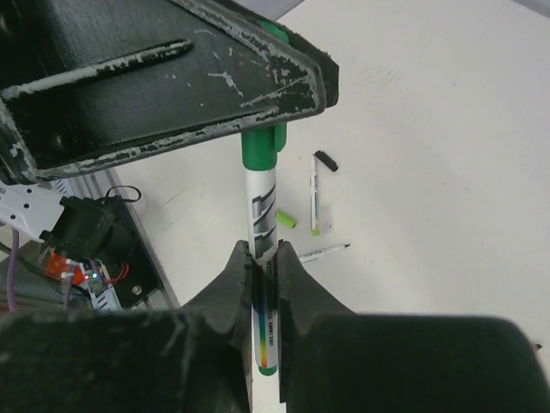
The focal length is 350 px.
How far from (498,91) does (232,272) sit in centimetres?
55.9

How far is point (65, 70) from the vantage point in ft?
0.309

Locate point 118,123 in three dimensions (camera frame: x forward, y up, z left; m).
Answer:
(0.098, 0.023, 0.044)

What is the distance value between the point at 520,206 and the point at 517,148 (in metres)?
0.085

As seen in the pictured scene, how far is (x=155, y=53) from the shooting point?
0.087 metres

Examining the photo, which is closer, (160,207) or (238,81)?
(238,81)

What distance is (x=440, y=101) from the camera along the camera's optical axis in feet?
1.729

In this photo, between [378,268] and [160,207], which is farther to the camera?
[160,207]

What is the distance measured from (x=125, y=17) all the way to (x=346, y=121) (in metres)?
0.500

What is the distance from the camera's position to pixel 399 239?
1.515 ft

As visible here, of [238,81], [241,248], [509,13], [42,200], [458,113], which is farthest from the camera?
[509,13]

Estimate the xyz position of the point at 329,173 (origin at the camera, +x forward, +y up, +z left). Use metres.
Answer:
(0.527, 0.049, -0.081)

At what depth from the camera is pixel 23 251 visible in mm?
662

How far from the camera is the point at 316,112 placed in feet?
0.293

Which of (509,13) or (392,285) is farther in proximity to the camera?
(509,13)

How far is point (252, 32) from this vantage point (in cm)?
8.3

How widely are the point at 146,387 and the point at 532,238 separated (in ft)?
1.656

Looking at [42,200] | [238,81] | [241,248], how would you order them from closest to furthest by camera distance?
[238,81]
[241,248]
[42,200]

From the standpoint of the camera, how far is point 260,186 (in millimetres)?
112

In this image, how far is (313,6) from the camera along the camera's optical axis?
683 mm

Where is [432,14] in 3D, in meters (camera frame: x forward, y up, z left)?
(0.598, 0.327, -0.270)

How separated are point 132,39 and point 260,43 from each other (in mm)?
33

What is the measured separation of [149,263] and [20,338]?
54.5cm
